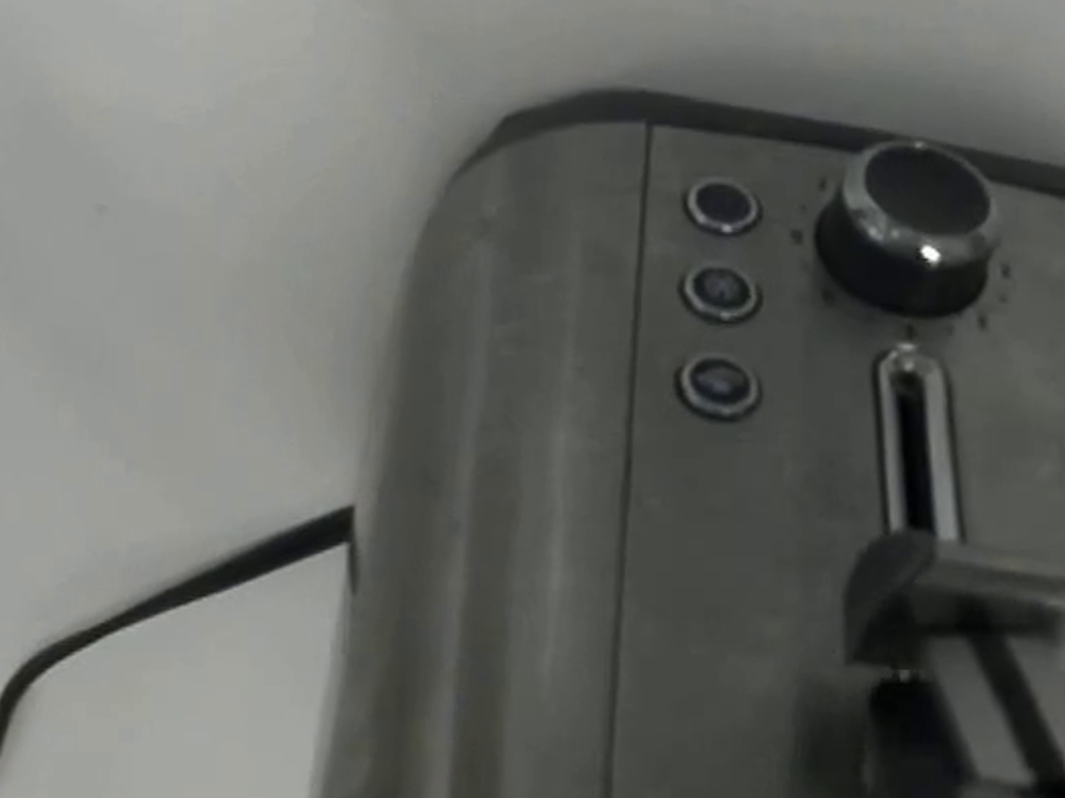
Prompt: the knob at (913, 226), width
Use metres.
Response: 0.026 m

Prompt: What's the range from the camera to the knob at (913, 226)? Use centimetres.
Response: 22.1 cm

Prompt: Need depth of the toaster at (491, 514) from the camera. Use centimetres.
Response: 19.8 cm

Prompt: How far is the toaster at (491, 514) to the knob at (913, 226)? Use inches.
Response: 3.0 in

